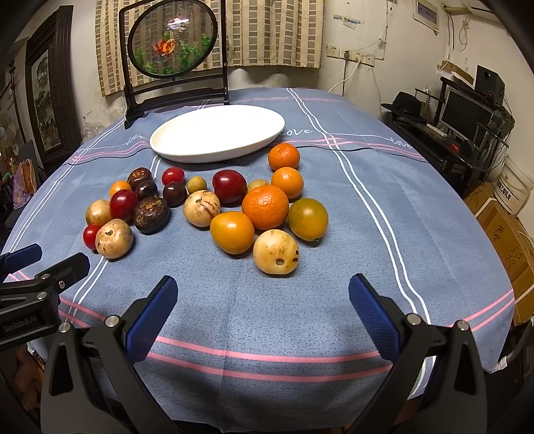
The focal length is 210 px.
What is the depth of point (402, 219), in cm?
21.1
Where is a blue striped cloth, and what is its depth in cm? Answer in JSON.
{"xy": [267, 320], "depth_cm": 13.4}
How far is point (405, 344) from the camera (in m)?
0.051
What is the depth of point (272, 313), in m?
0.139
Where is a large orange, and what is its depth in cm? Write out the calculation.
Position in the image: (265, 207)
Opposite edges: (253, 189), (280, 225)
Span in the image = sqrt((280 - 253)^2 + (225 - 189)^2) = 45 px
Physical span ≈ 4.3 cm
Depth = focal length * physical span / span in the image = 210 * 4.3 / 45 = 20.1 cm
